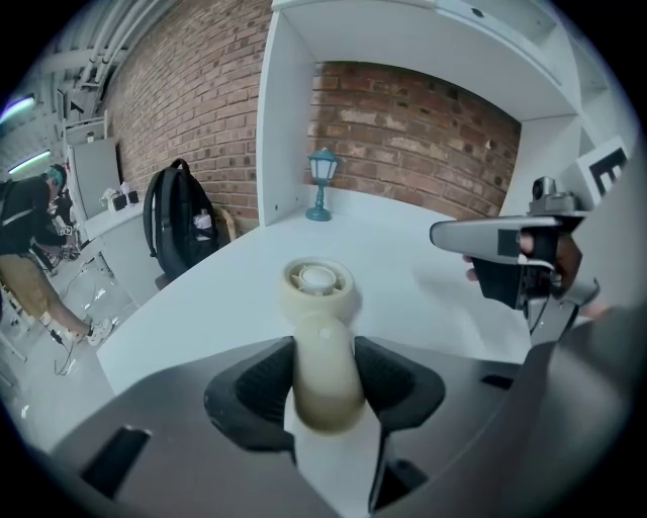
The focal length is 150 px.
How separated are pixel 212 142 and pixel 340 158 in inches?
25.45

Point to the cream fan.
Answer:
(318, 283)

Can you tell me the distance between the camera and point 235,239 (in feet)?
2.18

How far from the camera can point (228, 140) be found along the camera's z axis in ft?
1.74

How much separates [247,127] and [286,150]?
1.309ft

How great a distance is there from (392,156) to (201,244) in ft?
2.75

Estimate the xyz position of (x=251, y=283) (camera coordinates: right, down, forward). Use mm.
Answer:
(-105, 34, 209)

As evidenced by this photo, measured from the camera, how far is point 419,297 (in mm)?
222

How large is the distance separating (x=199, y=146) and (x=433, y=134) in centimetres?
106.4

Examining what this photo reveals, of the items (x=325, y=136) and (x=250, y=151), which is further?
(x=250, y=151)

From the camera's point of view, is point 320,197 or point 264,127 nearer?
point 264,127

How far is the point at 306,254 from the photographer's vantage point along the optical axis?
0.945 ft

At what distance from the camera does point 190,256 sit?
0.54 meters

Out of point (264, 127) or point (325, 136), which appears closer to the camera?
point (264, 127)

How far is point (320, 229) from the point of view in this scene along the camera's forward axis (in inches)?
15.42

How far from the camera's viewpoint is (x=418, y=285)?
0.819 feet

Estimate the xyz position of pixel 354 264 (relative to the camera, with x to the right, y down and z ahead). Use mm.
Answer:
(57, 8, 282)

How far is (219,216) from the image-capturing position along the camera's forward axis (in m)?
0.66
